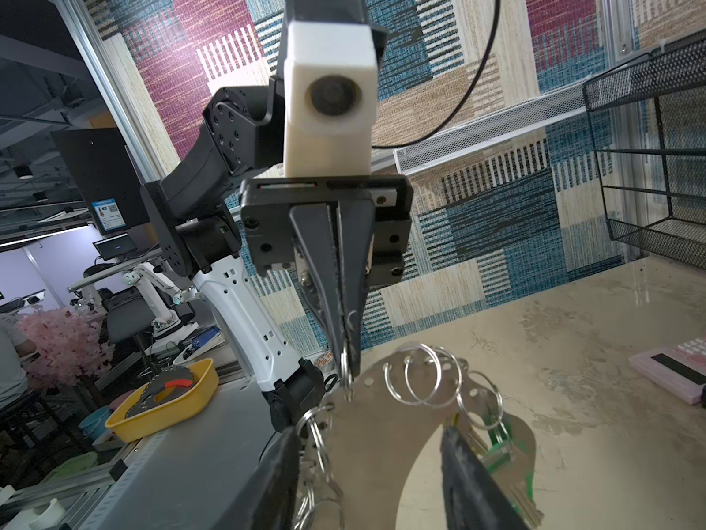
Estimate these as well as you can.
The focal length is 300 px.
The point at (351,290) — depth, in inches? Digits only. 5.7
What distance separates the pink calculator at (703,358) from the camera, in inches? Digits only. 14.4
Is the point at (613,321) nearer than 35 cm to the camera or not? No
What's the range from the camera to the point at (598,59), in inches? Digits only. 23.2
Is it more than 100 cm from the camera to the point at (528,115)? No
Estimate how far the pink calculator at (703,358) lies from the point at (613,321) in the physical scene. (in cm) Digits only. 14.0
